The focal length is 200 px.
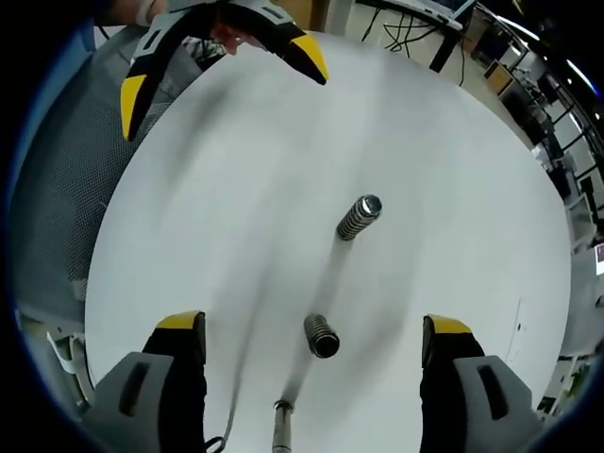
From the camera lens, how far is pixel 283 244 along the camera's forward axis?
0.499ft

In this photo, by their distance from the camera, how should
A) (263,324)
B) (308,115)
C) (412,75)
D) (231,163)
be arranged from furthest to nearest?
(412,75)
(308,115)
(231,163)
(263,324)

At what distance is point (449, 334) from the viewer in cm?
6.7

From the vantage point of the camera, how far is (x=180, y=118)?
0.181m

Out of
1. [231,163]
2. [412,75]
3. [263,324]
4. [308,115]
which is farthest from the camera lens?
[412,75]

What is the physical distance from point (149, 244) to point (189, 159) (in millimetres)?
92

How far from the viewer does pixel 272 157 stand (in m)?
0.172

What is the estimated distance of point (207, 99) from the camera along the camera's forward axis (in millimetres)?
191

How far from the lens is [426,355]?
0.070 m

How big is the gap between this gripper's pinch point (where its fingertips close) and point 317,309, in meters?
0.017

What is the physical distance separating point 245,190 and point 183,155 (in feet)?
0.290

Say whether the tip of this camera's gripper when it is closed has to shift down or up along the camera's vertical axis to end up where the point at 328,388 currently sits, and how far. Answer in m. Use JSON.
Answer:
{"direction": "down", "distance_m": 0.064}

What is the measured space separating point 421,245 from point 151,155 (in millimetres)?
301

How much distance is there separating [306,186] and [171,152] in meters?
0.155

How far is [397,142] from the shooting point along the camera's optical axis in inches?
7.49

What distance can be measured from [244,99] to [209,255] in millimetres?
182

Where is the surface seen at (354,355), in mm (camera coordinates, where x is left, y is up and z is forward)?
(-35, -98, 133)

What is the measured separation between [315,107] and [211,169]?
0.429ft

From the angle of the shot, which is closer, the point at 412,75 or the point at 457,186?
the point at 457,186

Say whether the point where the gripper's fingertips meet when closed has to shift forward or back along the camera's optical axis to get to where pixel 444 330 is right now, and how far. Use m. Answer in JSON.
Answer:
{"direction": "back", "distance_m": 0.054}

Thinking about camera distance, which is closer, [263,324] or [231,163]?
[263,324]

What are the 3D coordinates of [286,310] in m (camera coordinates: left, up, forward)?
(0.017, -0.058, 0.140)

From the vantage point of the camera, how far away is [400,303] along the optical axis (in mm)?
147

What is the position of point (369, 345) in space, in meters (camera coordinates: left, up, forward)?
(-0.047, -0.091, 0.136)

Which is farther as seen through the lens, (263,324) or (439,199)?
(439,199)

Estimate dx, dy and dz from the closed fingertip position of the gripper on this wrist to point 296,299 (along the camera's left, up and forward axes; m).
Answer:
(0.014, 0.011, 0.017)

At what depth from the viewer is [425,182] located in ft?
0.591
